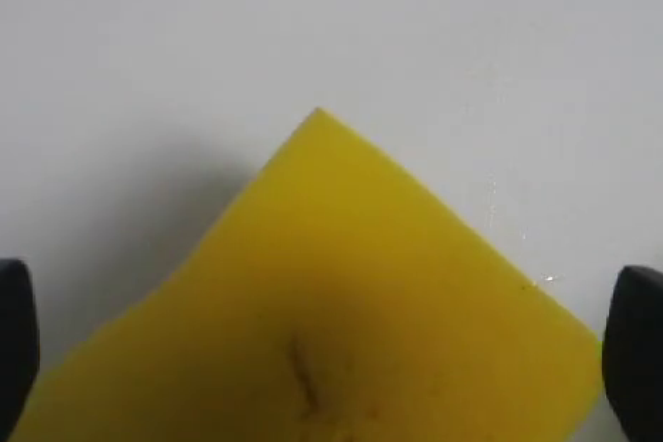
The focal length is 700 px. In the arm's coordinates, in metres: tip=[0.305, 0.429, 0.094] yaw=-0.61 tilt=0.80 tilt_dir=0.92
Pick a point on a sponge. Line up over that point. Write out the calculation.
Sponge: pixel (328, 310)
Going straight down, the gripper lands at: (306, 381)
Error right in the image: about 0.005 m
Error up in the image: about 0.016 m
Image right, in the arm's axes = (cos(yaw), sin(yaw)) = (cos(-0.61), sin(-0.61)) = (0.820, -0.573)
Image up, in the arm's axes = (-sin(yaw), cos(yaw)) = (0.573, 0.820)
Move = error right * image right + error up * image up = 0.005 * (0.820, -0.573) + 0.016 * (0.573, 0.820) = (0.013, 0.010) m
Target = tip + move = (0.305, 0.429) + (0.013, 0.010) = (0.318, 0.439) m
Distance to move = sqrt(0.013^2 + 0.010^2) = 0.016 m
Already lined up (within 0.02 m)? 0.016 < 0.02, so yes
